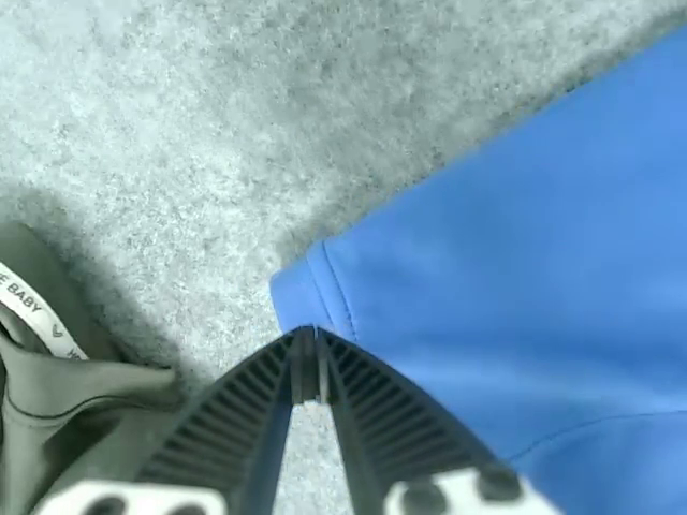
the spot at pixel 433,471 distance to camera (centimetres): 8.1
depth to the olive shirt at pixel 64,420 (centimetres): 17.2
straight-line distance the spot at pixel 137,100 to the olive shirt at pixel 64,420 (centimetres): 11.4
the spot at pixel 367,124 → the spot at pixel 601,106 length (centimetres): 7.4
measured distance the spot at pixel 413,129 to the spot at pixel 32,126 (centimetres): 13.6
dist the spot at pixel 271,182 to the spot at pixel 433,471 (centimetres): 11.6
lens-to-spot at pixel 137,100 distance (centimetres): 16.7
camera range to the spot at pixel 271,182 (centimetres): 17.2
